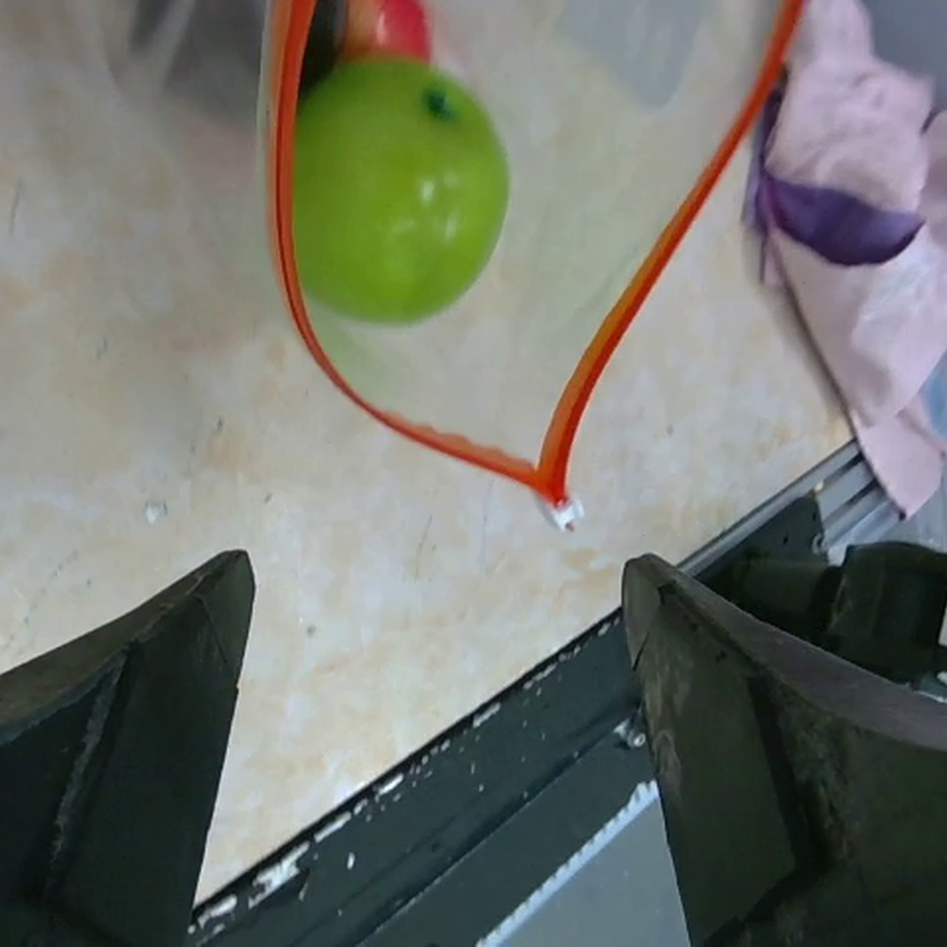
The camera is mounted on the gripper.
Q: gripper aperture needed for the green apple (millimeters)? Digits only.
A: 65
